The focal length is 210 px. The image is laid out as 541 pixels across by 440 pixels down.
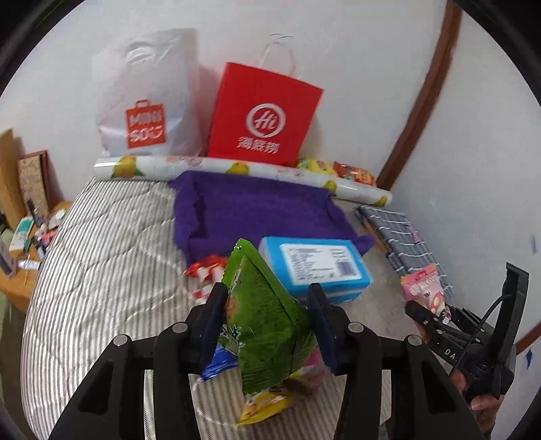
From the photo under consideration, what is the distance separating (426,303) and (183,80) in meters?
0.505

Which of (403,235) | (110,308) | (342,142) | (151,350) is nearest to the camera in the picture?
(151,350)

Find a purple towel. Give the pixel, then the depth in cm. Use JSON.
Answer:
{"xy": [257, 206], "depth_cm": 41.7}

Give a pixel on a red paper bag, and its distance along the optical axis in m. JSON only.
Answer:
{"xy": [264, 112], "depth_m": 0.397}

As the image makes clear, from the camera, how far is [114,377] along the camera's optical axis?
0.041 metres

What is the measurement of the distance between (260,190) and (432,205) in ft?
2.045

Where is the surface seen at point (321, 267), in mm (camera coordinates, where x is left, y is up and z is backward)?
(-72, -42, -264)

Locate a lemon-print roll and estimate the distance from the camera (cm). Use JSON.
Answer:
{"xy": [216, 168], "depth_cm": 40.9}

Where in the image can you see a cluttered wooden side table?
(24, 244)

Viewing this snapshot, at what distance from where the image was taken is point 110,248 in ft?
0.814

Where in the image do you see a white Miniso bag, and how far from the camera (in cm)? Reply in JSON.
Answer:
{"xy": [145, 102], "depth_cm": 28.7}

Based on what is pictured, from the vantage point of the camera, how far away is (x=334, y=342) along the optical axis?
67 mm

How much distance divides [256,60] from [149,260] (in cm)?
50.5

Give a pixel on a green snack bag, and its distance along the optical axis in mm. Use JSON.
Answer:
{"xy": [264, 318], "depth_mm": 90}

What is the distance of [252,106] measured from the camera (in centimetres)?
38.3

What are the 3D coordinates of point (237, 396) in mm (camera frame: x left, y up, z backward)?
(30, -170, -169)

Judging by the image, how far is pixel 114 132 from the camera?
1.009 feet

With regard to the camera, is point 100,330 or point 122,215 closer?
point 100,330

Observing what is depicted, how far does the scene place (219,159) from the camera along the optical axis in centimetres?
41.5

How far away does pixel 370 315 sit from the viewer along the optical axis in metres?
0.296

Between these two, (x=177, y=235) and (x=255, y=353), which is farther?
(x=177, y=235)

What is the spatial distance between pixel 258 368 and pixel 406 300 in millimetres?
208

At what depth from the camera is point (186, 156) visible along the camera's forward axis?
39.2 centimetres
